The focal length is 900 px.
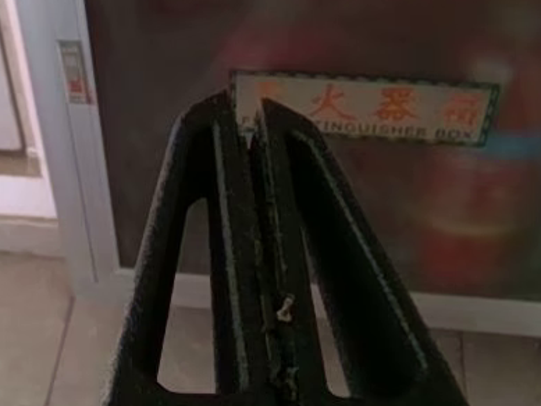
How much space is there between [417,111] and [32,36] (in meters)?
0.409

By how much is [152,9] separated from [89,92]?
0.140m

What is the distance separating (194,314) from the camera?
1.392 metres

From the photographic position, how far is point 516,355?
4.465 feet

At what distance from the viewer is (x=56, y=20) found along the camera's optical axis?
2.956ft

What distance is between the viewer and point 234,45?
2.987 ft

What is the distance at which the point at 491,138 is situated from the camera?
973 mm

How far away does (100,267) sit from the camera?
119.2cm

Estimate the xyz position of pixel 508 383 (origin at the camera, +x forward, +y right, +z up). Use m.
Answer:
(1.334, 0.332, -0.252)

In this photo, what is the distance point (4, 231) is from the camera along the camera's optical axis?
1420mm

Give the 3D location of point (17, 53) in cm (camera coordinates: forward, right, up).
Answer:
(121.1, -35.0, 20.8)

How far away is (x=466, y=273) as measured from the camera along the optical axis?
114.1 cm

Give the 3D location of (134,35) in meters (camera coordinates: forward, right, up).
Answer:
(0.910, -0.140, 0.173)

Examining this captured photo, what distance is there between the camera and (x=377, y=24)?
0.879 metres
